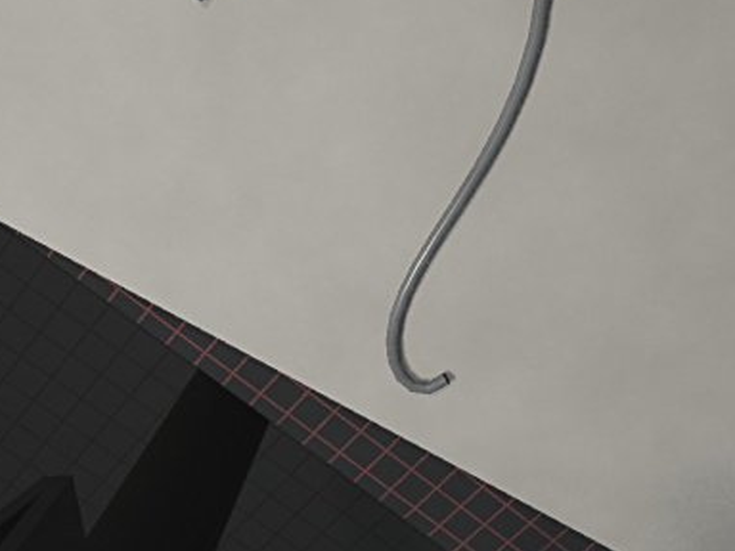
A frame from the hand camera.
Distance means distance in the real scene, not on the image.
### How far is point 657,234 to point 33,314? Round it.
113 cm

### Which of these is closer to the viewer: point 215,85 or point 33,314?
Point 215,85

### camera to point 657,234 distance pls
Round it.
36 cm

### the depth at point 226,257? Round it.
39 cm

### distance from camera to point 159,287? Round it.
40 cm

